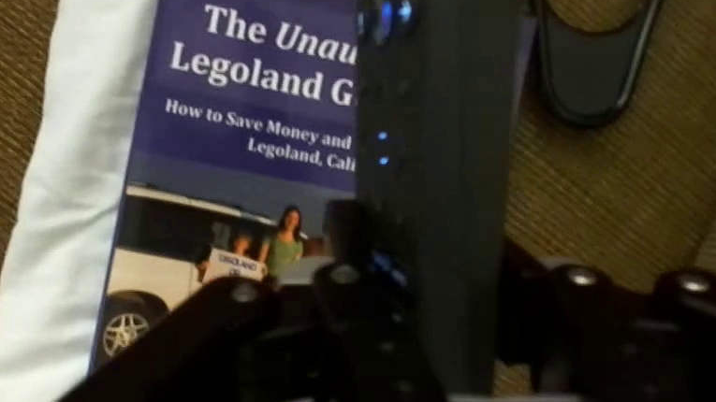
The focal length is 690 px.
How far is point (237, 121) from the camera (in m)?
0.28
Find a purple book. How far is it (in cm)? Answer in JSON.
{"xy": [242, 163], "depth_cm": 27.6}
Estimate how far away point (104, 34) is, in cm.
27.0
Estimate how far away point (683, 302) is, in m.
0.12
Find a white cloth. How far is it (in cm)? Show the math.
Pixel: (59, 247)
Edge pixels: (21, 192), (117, 211)
Size in pixels = √((117 − 21)² + (211 − 192)²) = 98 px
Real size ≈ 3.8 cm
Distance = focal length × real size ÷ size in pixels = 690 × 3.8 ÷ 98 = 26.8 cm
